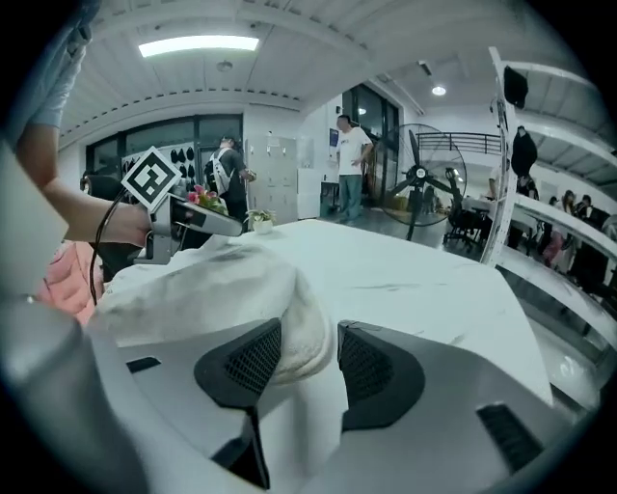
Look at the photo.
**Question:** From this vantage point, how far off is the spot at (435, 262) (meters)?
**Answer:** ~0.27 m

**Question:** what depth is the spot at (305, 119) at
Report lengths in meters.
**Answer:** ~2.60 m

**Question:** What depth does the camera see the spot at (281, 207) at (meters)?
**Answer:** ~2.72 m

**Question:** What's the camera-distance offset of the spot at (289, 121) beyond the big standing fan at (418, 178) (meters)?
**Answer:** ~1.64 m

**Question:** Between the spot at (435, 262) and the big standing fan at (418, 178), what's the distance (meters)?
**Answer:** ~0.92 m

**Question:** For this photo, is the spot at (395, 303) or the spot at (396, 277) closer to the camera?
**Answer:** The spot at (395, 303)

